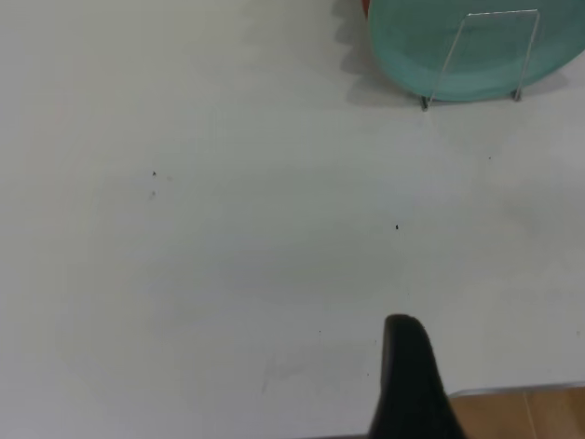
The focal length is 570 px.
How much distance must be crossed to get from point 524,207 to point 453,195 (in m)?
0.06

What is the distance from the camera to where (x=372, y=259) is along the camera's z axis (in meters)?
0.46

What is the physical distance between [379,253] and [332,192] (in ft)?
0.22

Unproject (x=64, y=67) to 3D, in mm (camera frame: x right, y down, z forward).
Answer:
(-219, -146, 559)

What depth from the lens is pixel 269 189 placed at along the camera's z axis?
0.49 m

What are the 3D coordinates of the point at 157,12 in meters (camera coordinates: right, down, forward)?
(-0.136, -0.209, 0.586)

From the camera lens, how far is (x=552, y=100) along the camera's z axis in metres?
0.52

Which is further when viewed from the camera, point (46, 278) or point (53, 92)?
point (53, 92)

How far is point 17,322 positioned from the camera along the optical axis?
1.468 feet

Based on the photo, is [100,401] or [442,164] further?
[442,164]

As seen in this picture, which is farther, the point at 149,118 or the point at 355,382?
the point at 149,118

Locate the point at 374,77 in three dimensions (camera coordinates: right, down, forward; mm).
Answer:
(77, -133, 537)

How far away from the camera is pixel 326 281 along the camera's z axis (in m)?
0.45

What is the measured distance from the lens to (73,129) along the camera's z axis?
1.728ft

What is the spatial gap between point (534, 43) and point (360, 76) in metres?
0.15

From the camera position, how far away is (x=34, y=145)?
0.52m

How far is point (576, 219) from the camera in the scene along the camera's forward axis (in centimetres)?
46.4

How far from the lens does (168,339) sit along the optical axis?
1.429ft

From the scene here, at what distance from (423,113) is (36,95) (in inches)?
14.16

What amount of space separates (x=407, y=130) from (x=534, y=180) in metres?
0.11

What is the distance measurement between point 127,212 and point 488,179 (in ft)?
1.01
